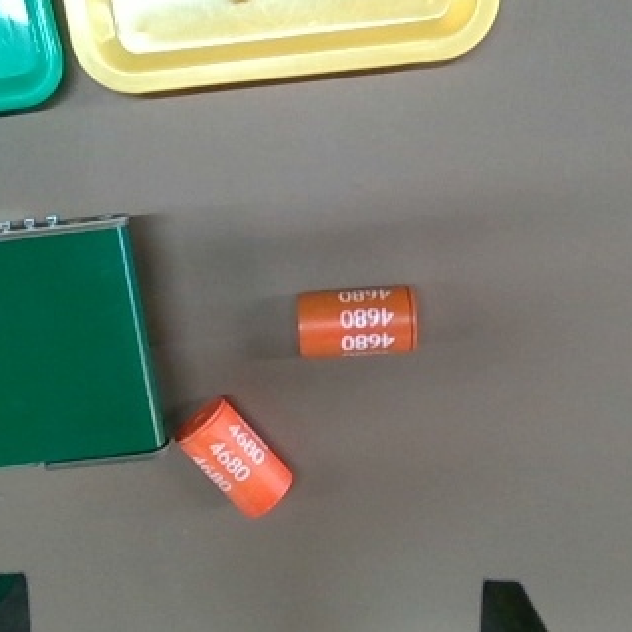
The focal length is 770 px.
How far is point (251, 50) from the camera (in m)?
0.490
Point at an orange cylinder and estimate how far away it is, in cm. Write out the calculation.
Position in the image: (221, 444)
Edges: (195, 414), (276, 504)
Span in pixels = sqrt((276 - 195)^2 + (504 - 414)^2) = 121 px
Physical span ≈ 8.7 cm
Depth = focal length * physical span / span in pixels = 770 * 8.7 / 121 = 55.4 cm
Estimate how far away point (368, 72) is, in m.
0.506
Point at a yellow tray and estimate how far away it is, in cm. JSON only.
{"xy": [156, 26], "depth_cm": 49.5}
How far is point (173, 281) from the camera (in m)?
0.547
